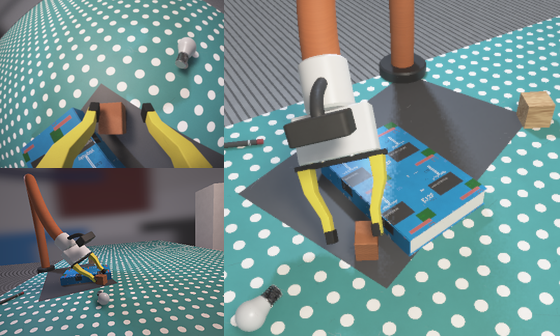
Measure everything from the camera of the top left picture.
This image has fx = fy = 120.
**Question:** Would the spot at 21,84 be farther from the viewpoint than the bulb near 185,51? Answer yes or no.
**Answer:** yes

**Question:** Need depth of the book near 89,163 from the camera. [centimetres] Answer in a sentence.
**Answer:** The distance between the lens and the book near 89,163 is 10.9 cm.

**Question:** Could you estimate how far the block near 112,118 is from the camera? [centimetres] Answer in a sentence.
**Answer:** The block near 112,118 appears at a camera distance of 12.0 cm.

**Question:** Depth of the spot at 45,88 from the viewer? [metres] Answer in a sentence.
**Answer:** Along the camera's viewing axis, the spot at 45,88 is 0.199 m out.

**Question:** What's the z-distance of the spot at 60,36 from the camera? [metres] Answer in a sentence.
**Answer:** The depth of the spot at 60,36 is 0.249 m.

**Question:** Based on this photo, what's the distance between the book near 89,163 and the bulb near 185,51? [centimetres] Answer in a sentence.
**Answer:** Taking depth into account, the book near 89,163 and the bulb near 185,51 are 18.1 cm apart.

